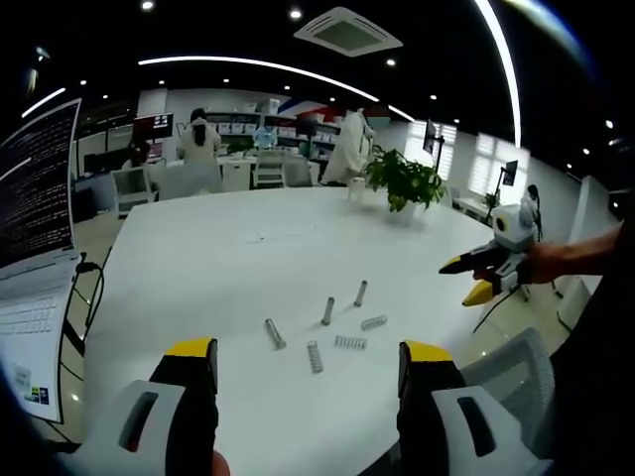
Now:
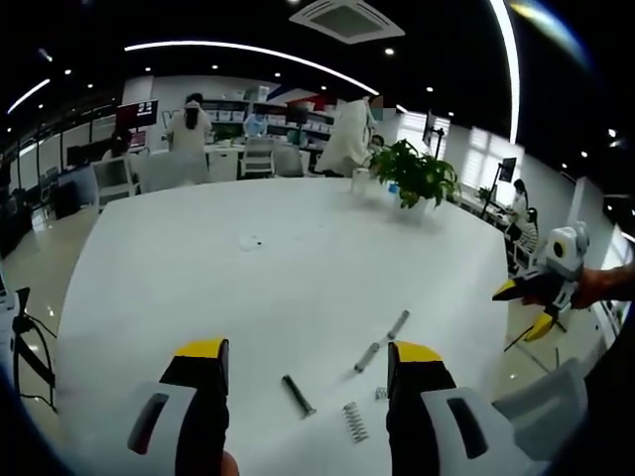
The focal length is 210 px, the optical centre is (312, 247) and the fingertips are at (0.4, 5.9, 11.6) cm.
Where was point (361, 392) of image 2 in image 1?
[324, 338]
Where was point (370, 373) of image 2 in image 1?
[333, 326]
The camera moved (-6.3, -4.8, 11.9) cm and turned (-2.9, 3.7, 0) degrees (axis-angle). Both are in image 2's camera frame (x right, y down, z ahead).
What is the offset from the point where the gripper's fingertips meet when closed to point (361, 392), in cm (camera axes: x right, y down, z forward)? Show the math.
In image 1: (324, 338)
Lens distortion: too large to triangulate
Estimated depth ≈ 21.6 cm
Right of the camera ≈ 6.3 cm
Down from the camera ≈ 18.4 cm
Offset = (right, down, depth) − fingertips = (6.3, 18.4, 21.6) − (0.4, 5.9, 11.6) = (5.9, 12.5, 10.0) cm
Would the fingertips close on that exact spot? no
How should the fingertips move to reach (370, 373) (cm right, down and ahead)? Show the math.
In image 1: (333, 326)
Lens distortion: too large to triangulate
Estimated depth ≈ 24.1 cm
Right of the camera ≈ 7.9 cm
Down from the camera ≈ 17.1 cm
Offset = (right, down, depth) − fingertips = (7.9, 17.1, 24.1) − (0.4, 5.9, 11.6) = (7.5, 11.2, 12.5) cm
Would the fingertips close on that exact spot? no
